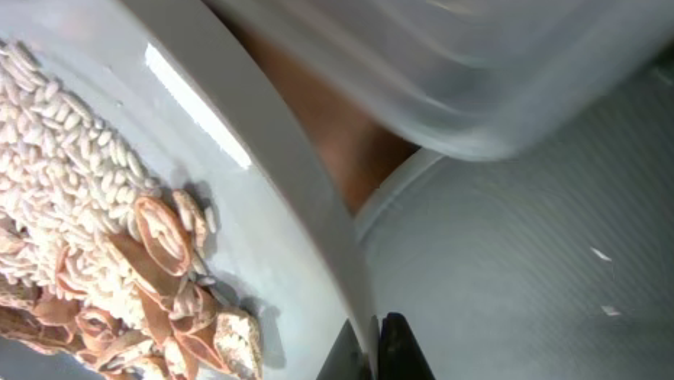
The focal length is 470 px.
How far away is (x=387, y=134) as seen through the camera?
234mm

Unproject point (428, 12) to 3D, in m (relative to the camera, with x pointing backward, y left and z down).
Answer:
(-0.196, -0.039, -0.076)

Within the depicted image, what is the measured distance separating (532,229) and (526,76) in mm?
88

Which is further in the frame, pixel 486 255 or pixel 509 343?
pixel 509 343

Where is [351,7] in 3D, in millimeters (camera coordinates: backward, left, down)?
(-203, -7, -79)

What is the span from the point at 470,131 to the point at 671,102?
8.9 centimetres

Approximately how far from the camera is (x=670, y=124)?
19.9cm

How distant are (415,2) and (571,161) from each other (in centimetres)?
10.8

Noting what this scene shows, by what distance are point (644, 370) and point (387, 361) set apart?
0.306 metres

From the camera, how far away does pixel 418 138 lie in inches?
9.07

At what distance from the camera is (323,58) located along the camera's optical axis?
21.9 centimetres

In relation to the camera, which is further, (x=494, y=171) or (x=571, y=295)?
(x=571, y=295)

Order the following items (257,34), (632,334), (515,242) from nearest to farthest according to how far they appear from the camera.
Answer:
(257,34), (515,242), (632,334)

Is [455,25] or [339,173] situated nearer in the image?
[455,25]

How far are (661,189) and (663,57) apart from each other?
0.229 ft

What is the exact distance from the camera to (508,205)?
0.793 feet

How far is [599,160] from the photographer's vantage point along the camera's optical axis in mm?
217

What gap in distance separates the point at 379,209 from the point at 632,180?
130mm

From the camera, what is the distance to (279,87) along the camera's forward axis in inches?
9.16

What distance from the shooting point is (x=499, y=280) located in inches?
10.70

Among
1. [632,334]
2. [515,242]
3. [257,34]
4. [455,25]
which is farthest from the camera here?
[632,334]

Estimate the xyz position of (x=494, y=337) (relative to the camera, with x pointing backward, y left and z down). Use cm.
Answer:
(-29.9, -10.3, 9.5)

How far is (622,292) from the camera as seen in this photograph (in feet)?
0.850
